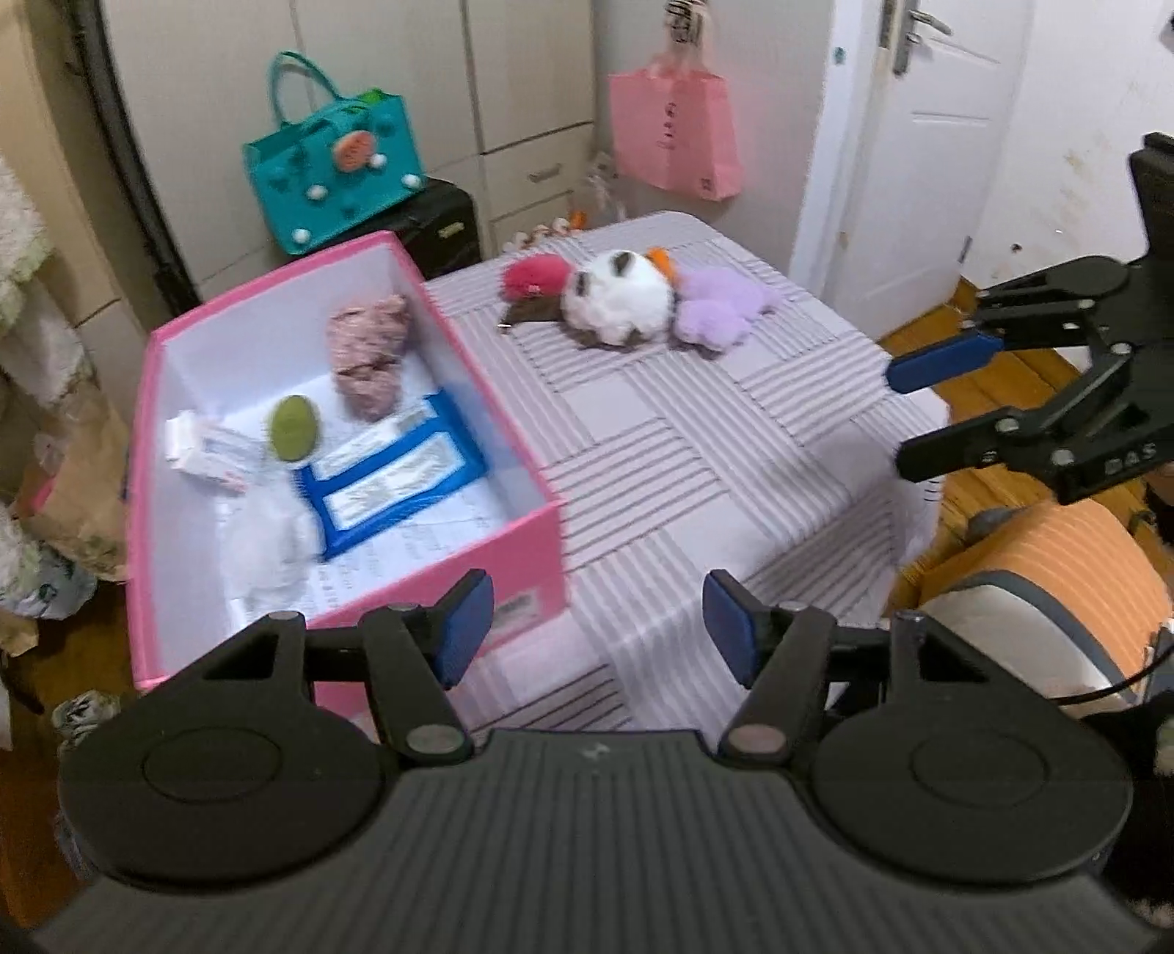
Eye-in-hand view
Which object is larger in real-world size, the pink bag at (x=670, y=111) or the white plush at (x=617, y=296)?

The pink bag

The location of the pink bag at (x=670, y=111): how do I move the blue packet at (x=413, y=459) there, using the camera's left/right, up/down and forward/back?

279mm to the right, 711mm up, 621mm forward

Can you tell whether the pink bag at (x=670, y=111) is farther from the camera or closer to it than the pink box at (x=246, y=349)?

Farther

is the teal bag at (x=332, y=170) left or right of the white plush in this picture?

Left

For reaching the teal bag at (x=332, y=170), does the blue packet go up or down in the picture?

Up

